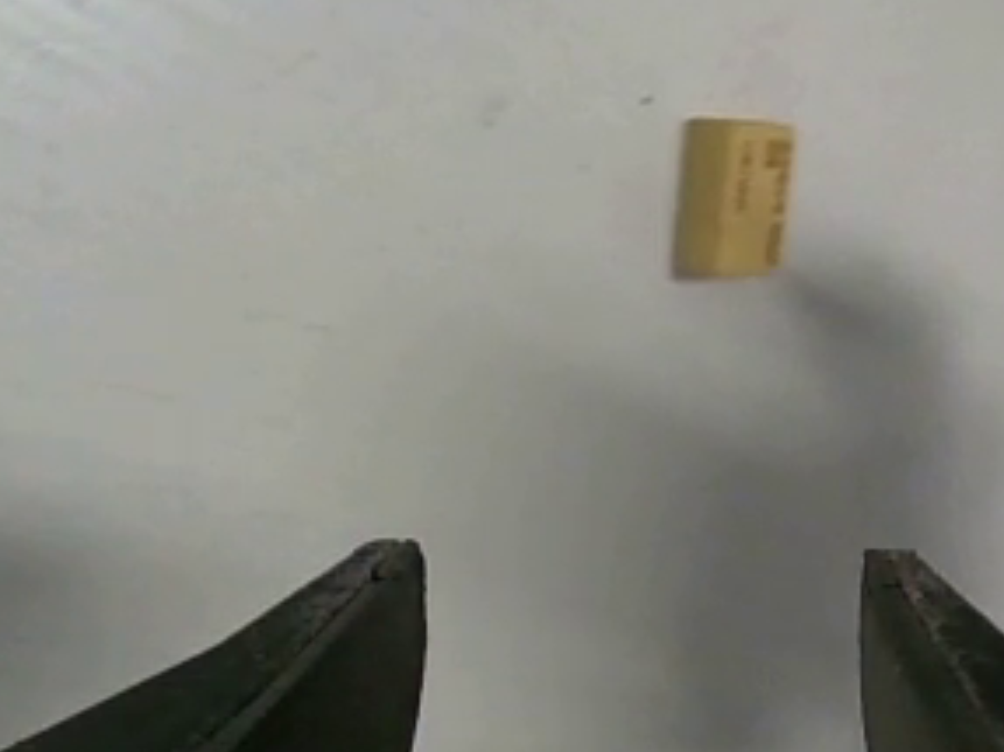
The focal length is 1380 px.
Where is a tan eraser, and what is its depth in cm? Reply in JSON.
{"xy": [732, 215], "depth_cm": 28.6}
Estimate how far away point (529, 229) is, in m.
0.26
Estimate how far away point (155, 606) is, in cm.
22.3
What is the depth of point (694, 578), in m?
0.33
